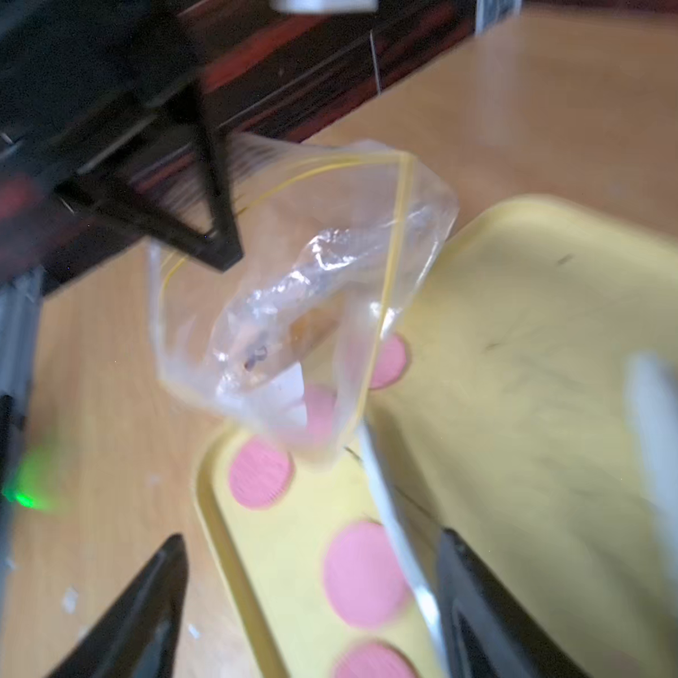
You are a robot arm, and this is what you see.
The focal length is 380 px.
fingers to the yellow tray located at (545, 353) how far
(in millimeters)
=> ~193 millimeters.
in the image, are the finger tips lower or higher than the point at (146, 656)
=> Higher.
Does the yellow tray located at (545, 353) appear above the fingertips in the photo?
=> Yes.
